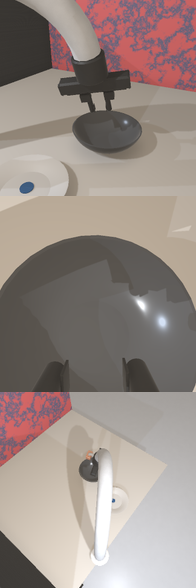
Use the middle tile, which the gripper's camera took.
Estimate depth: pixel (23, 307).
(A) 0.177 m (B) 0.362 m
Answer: A
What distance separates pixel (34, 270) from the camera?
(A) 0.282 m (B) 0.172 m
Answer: B
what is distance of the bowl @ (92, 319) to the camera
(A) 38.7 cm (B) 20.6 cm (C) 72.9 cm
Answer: B
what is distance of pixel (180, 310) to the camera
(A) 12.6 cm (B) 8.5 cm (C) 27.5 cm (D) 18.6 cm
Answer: D
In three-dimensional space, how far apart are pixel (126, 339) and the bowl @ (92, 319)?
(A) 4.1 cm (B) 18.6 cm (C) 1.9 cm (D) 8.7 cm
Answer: A
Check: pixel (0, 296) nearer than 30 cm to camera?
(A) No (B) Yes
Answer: B
